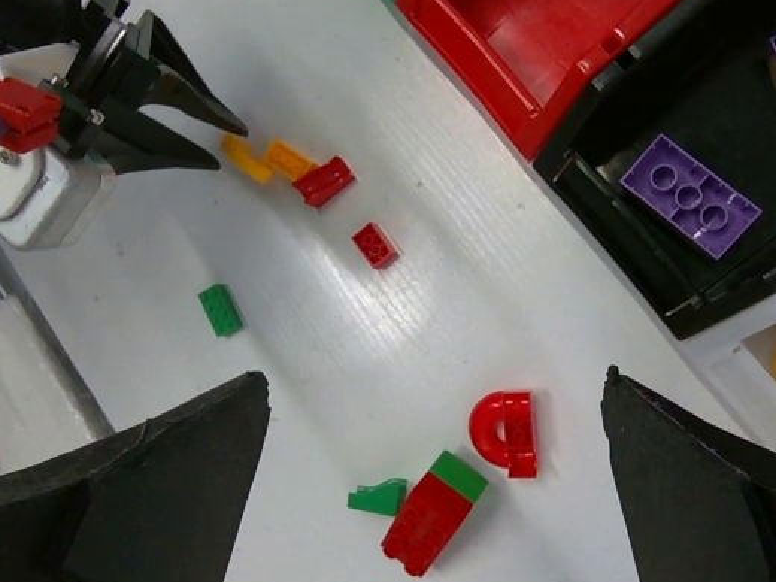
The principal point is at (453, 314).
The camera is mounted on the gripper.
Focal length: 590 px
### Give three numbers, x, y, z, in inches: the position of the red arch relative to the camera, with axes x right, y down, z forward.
[1.1, 2.5, 13.0]

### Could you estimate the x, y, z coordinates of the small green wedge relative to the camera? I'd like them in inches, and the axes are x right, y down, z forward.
[-1.8, 4.3, 13.9]

